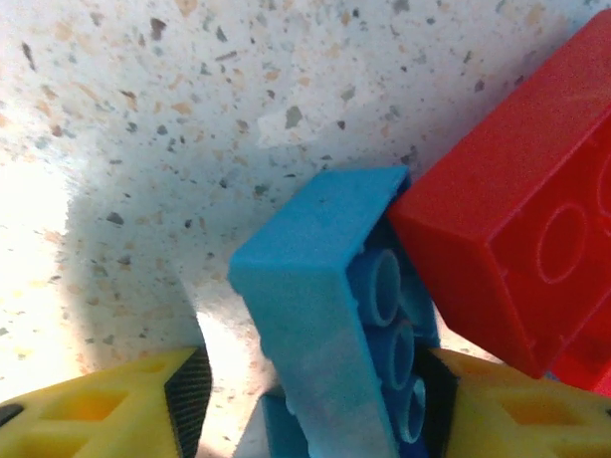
Given 13 cm, is the blue brick at <325, 296> nearer the camera than that? True or false?
Answer: True
Given 5.4 cm, is the point at <218, 168> nearer the camera than that? True or false?
Answer: False
Given 5.6 cm, is the point at <85, 253> nearer the camera than that? True or false?
Answer: False
Given 3.5 cm, is the point at <282, 127> nearer the camera than that? True or false?
Answer: False
Given 3.5 cm, is the point at <427, 136> nearer the camera than that? True or false?
Answer: False
Given 20 cm, is the point at <579, 381> nearer the camera than that? True or false?
Answer: True
Please tell me the depth of the point at <23, 140> as seen from the camera. In cm, please. Digits only.
Answer: 6.6
